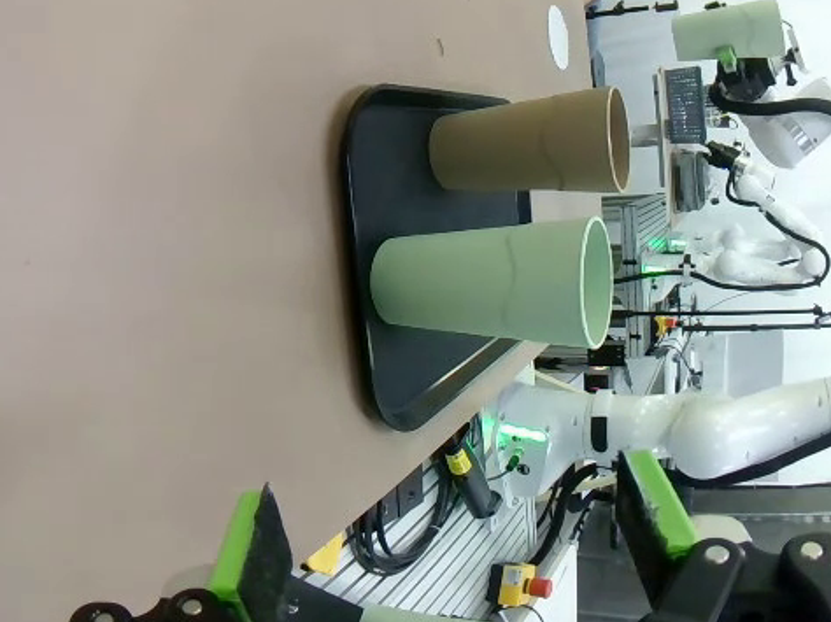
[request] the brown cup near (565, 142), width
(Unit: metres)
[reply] 0.068m
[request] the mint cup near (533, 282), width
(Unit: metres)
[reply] 0.071m
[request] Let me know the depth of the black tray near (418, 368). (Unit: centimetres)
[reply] 51.6cm
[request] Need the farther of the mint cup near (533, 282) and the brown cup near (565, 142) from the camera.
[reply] the brown cup
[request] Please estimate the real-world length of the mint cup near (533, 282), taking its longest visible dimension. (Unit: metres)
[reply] 0.174m
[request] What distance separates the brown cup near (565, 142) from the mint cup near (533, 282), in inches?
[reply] 5.2in
